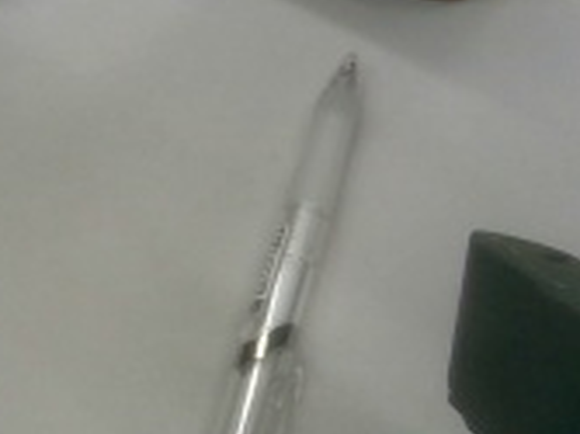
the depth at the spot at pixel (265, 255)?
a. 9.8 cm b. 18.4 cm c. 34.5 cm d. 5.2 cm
b
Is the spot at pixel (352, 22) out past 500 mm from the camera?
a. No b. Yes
a
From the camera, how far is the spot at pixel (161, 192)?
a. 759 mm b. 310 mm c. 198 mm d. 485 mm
c
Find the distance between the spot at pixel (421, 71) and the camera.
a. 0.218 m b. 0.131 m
a
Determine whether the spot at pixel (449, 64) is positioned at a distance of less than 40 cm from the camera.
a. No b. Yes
b
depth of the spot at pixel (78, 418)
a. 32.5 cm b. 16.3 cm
b
